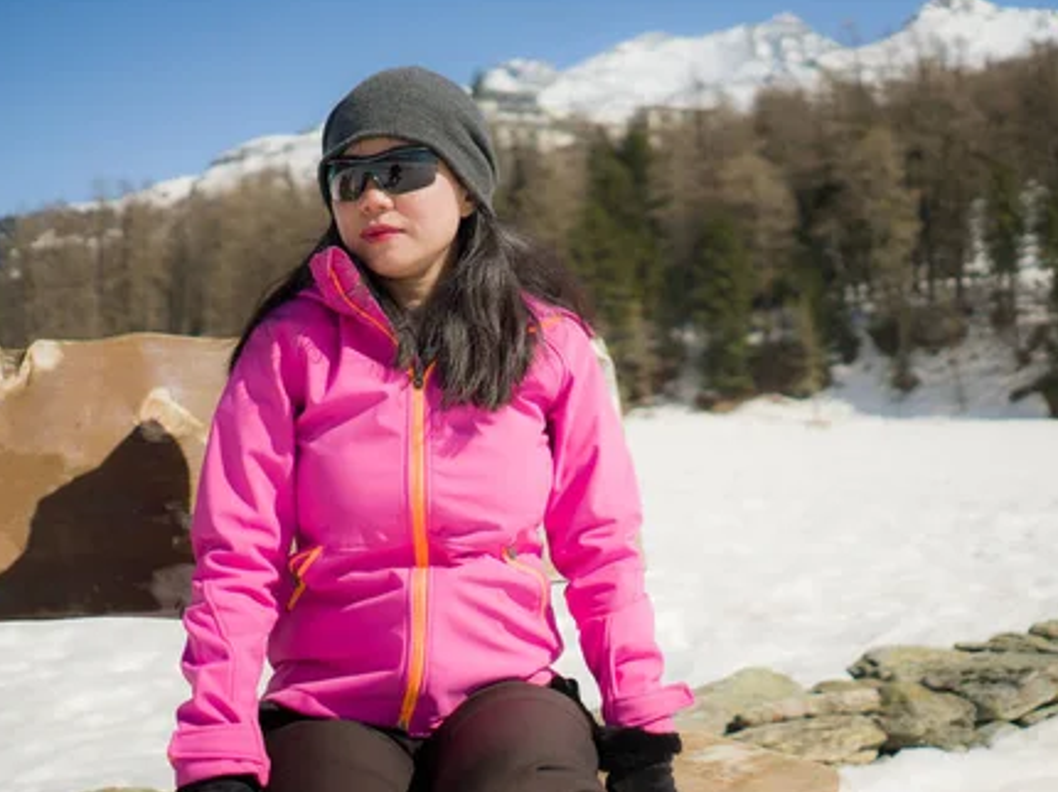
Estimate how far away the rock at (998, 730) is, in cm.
366.8
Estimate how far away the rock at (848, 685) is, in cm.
421.1
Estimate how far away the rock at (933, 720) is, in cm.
376.6
